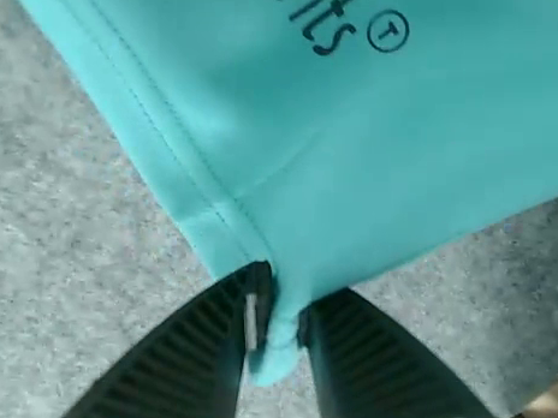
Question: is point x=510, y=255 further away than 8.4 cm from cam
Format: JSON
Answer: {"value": true}

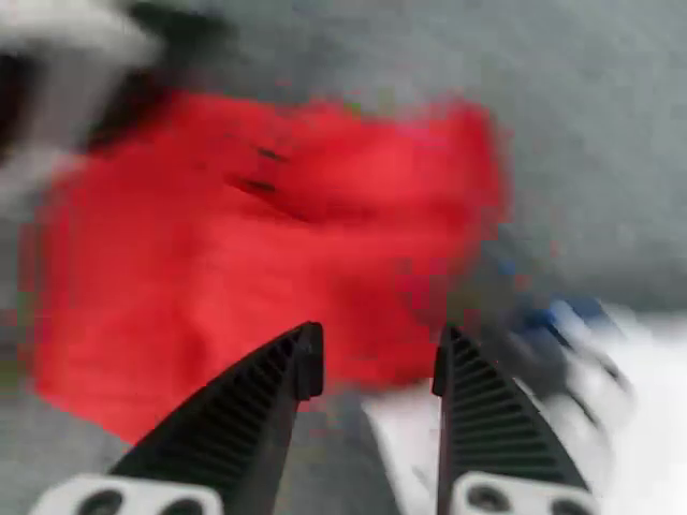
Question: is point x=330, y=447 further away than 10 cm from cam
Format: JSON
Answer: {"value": true}

